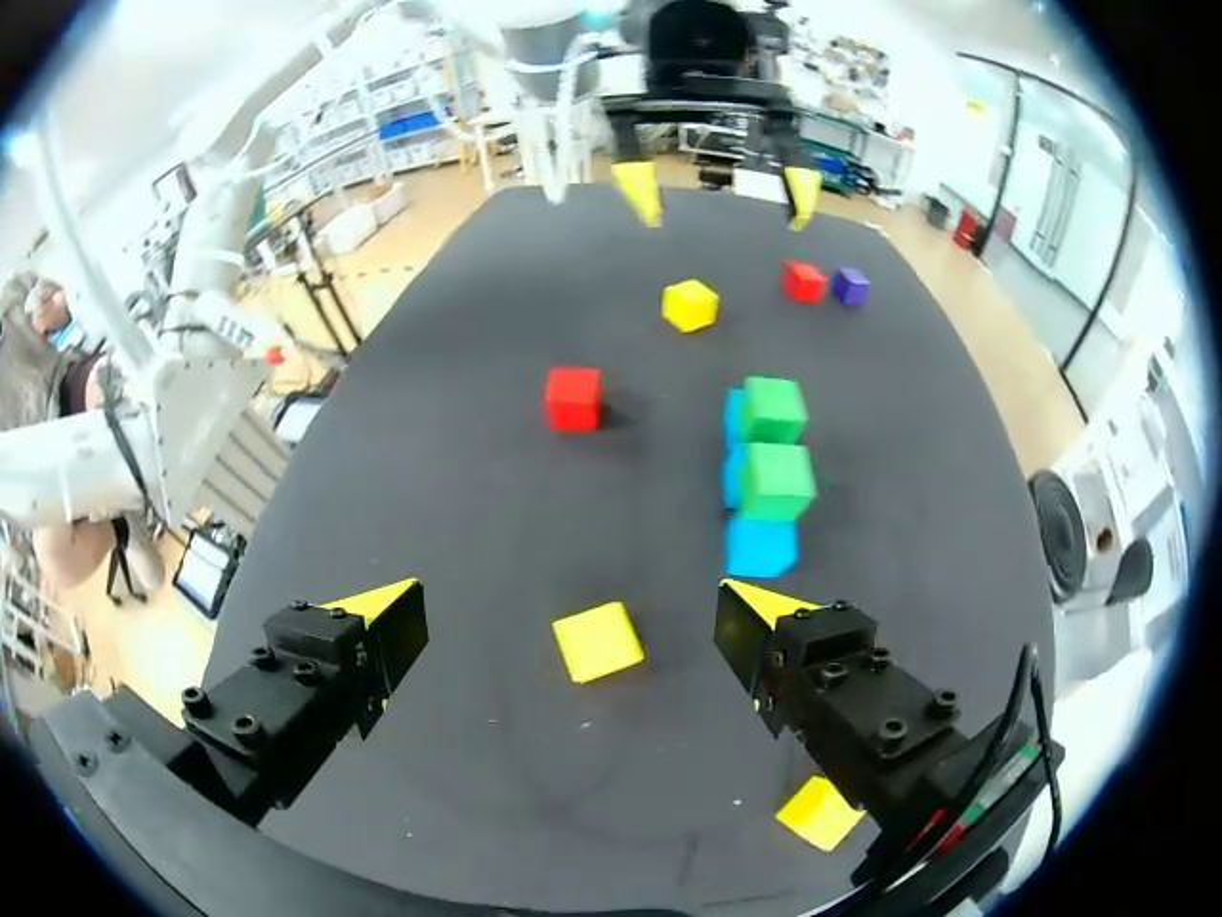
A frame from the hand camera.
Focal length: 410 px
> If the picture were rotated 270 degrees clockwise, would the purple cube near (850, 285) appear above or below the red cube near (575, 386)?
above
> Would nudging the yellow cube near (596, 639) rightward in the camera's view give it more room from the purple cube near (850, 285)?
no
> If a function returns true when its first argument is nearer the camera, does `check(the purple cube near (850, 285), the green cube near (774, 400))` return true?
no
> Cutting away the image from the bottom up, is the green cube near (774, 400) gone before the yellow cube near (596, 639)?
no
> To drag a selection box from the center of the green cube near (774, 400) to the center of the yellow cube near (596, 639) in top-origin pixel coordinates, would the y displacement be positive or negative?
positive
> Explaining to a person looking back at the camera: is the green cube near (774, 400) on their right or left relative to the red cube near (575, 386)?
left
